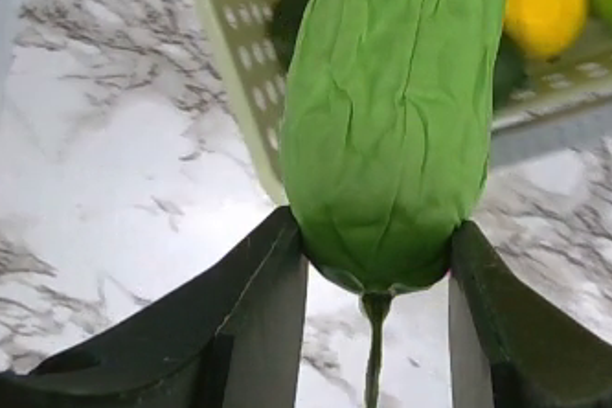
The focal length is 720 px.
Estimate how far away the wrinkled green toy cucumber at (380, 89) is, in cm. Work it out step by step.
Physical span ≈ 4.0 cm
Edges: (288, 78), (492, 104)
Span in pixels = √((492 − 288)² + (104 − 78)²) = 206 px
Depth = focal length × physical span ÷ span in pixels = 720 × 4.0 ÷ 206 = 14.0 cm
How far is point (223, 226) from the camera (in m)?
0.337
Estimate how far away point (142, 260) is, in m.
0.341
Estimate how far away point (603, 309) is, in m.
0.337
